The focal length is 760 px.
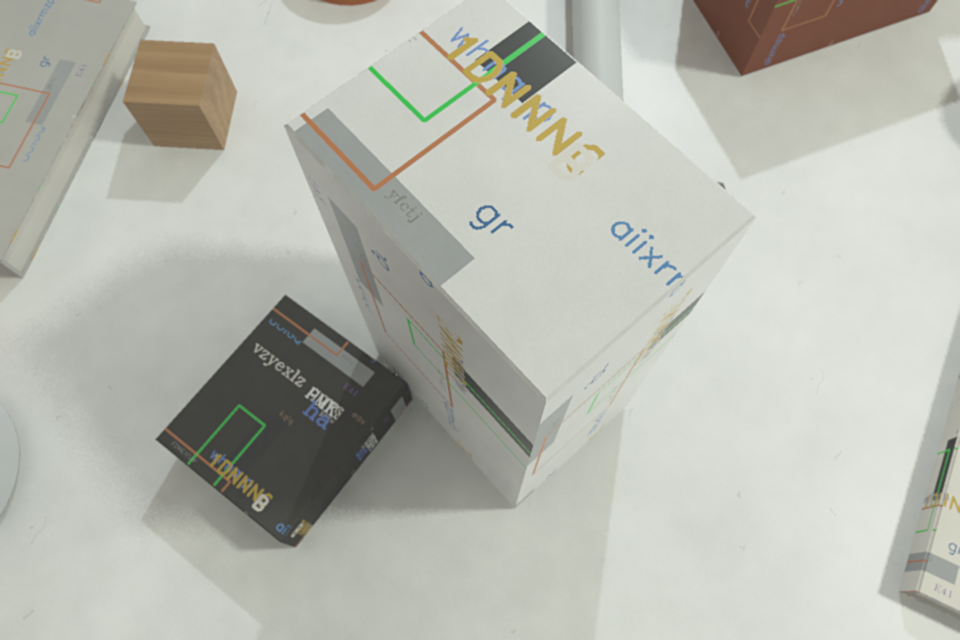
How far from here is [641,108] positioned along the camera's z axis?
0.395 metres

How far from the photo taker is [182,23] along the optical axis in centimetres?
41.7

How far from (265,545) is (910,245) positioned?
330 mm

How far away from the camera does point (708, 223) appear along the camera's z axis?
172 mm

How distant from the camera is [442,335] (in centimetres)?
19.8

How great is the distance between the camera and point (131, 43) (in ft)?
1.333

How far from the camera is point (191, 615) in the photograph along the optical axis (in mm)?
308

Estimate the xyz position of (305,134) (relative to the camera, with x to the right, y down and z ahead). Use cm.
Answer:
(-4.2, -4.5, 18.2)

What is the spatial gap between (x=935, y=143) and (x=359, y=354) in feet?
1.018

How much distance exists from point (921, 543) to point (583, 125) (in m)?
0.244

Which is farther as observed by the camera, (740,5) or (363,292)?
(740,5)

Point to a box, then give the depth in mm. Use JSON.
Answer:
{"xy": [511, 234], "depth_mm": 172}

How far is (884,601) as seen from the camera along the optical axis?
1.011 feet

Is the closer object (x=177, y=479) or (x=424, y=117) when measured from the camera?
(x=424, y=117)

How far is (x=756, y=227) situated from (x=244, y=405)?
253mm

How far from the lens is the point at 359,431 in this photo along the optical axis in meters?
0.306

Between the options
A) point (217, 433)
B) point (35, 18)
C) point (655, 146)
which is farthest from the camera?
point (35, 18)

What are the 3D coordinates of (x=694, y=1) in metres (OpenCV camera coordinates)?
(0.119, -0.177, 0.419)
